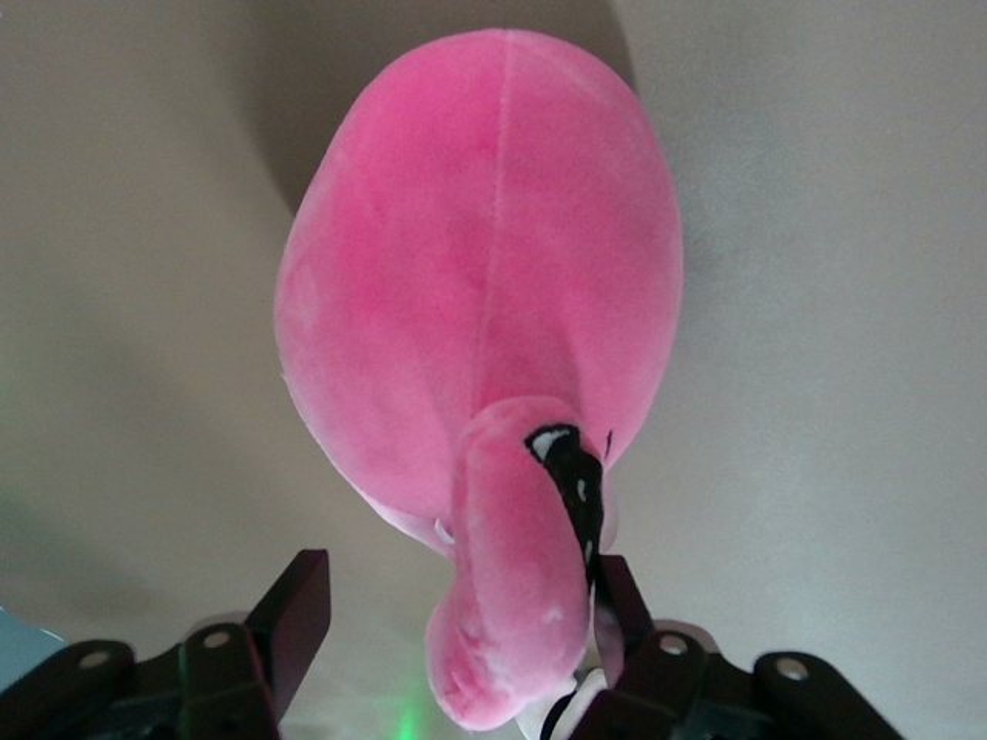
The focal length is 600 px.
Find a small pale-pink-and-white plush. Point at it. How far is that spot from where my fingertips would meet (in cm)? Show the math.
Where the fingertips would meet: pixel (460, 602), depth ≈ 16.4 cm
Small pale-pink-and-white plush: pixel (481, 276), depth ≈ 14.7 cm
Ahead = object depth - fingertip depth = 14.7 - 16.4 = -1.7 cm
Right of the fingertips ≈ 0.6 cm
Down from the fingertips ≈ -8.7 cm
Total distance = sqrt(ahead^2 + right^2 + down^2) = sqrt((-1.7)^2 + 0.6^2 + (-8.7)^2) = 8.9 cm
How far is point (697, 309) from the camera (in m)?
0.28
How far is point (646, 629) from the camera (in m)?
0.12
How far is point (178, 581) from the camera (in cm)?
56.5
